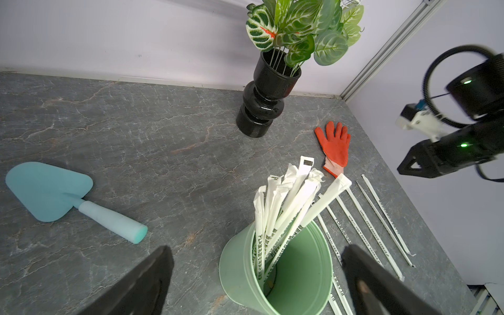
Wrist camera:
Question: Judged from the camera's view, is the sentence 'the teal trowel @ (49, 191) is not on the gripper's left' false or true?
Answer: false

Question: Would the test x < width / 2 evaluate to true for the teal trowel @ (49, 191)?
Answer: yes

